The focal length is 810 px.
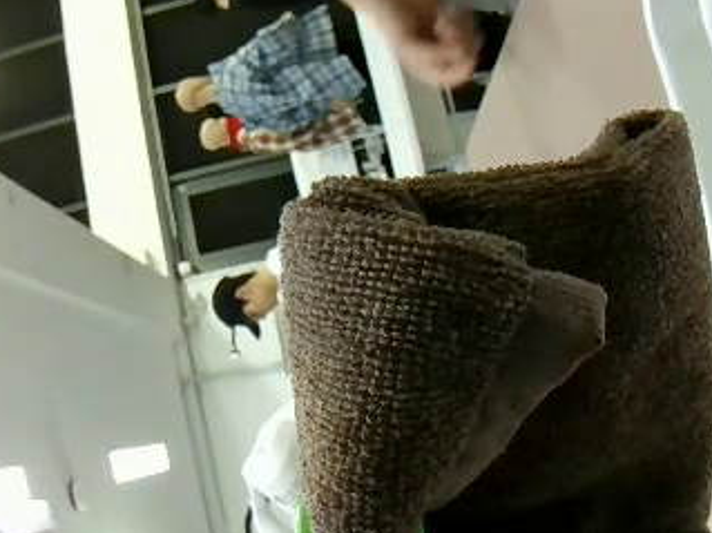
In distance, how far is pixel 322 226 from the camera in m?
0.107

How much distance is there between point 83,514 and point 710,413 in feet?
12.816

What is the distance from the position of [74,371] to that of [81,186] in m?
1.812

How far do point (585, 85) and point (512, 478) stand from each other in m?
0.497

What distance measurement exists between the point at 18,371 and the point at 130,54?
2.909 m

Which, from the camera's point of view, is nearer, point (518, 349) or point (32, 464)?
point (518, 349)

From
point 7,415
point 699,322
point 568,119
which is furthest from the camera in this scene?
point 7,415

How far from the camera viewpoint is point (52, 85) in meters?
5.415

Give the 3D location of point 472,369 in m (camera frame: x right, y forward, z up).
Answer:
(0.015, 0.107, -0.014)

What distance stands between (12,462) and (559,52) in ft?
10.064

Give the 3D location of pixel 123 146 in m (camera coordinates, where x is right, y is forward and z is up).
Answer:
(-1.603, 5.455, 0.844)

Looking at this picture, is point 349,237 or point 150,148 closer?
point 349,237

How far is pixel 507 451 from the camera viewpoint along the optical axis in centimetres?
13.1

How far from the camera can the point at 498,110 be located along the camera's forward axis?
884 millimetres

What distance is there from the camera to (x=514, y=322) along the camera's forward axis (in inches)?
4.20

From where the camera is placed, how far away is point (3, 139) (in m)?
5.327

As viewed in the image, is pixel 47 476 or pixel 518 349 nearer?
pixel 518 349

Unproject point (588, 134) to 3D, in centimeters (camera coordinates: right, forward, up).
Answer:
(17.8, 60.5, 10.2)

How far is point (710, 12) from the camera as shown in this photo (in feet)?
1.159

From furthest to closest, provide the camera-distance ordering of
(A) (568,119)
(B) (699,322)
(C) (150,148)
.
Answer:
1. (C) (150,148)
2. (A) (568,119)
3. (B) (699,322)

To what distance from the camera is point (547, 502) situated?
0.136 m

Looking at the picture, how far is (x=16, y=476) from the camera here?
306.8 centimetres

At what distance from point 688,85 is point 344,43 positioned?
136.37 inches
